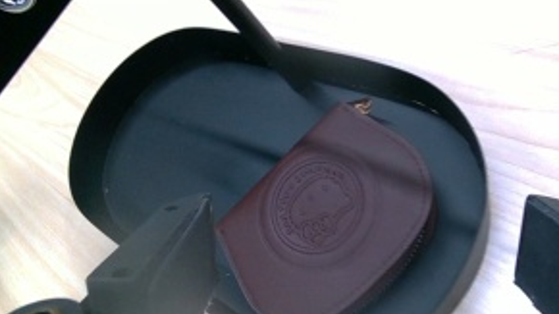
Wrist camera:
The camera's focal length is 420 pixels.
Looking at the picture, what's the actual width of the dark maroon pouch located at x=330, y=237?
About 11 cm.
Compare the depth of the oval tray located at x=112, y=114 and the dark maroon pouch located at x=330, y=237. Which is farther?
The oval tray.
